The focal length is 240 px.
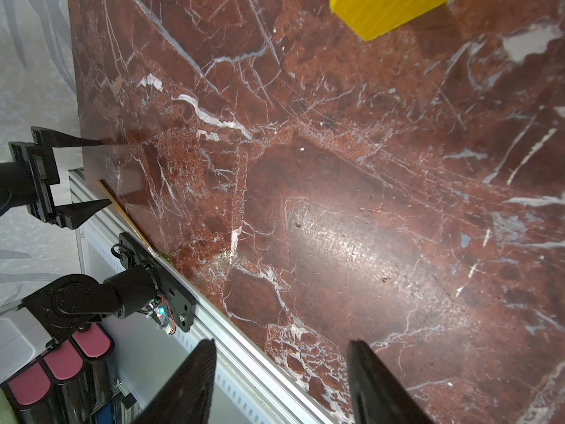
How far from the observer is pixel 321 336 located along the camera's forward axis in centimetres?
24.8

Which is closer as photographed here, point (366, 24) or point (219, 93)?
point (366, 24)

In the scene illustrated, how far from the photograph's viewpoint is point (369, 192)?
0.188m

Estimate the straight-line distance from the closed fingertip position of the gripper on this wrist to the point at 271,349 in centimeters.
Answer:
22.9

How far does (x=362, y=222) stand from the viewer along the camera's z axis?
196 millimetres

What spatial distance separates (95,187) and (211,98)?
362 millimetres

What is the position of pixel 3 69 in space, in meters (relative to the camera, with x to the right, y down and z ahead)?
(-0.451, -0.215, 0.382)

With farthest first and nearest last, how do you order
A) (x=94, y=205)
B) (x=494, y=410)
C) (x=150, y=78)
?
1. (x=94, y=205)
2. (x=150, y=78)
3. (x=494, y=410)

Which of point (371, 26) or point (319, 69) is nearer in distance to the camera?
point (371, 26)

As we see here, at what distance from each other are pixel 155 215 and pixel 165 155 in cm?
9.8

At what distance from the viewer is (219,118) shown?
25.2 centimetres

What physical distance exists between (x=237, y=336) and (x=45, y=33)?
560 millimetres

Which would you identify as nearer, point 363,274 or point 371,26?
point 371,26

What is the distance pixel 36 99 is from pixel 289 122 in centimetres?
51.2

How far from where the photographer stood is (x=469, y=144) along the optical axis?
0.488ft

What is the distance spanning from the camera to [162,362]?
0.478 metres

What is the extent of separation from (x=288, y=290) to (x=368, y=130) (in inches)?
6.61

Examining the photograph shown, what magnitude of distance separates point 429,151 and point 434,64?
49 mm

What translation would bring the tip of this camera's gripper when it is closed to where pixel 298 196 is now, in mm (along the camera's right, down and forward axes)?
(15, -64, 128)

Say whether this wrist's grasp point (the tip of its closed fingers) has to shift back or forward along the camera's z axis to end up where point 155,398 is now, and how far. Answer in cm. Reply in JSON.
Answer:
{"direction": "back", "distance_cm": 2.9}

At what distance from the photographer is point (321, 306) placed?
0.785ft

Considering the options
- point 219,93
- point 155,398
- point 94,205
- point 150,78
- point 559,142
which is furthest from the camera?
point 94,205

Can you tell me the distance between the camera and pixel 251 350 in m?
0.316

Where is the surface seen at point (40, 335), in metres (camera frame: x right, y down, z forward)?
(-0.280, 0.133, 0.272)

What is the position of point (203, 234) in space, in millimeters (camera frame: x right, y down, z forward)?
(-104, 28, 314)

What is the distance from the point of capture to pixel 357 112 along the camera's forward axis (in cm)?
17.9

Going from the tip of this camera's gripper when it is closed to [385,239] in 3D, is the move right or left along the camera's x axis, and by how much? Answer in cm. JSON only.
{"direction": "right", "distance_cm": 8.2}
